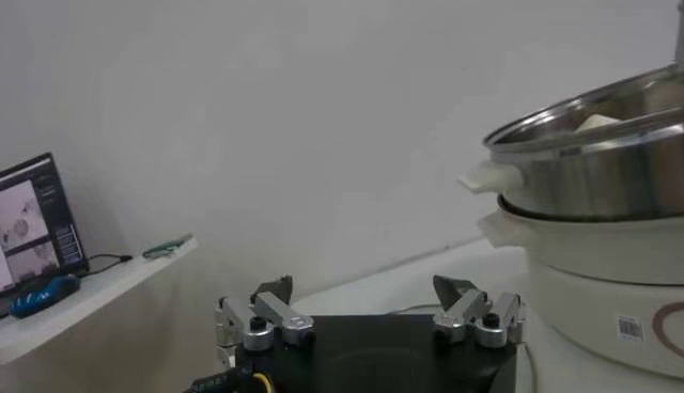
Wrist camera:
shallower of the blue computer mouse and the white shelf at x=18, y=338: white shelf
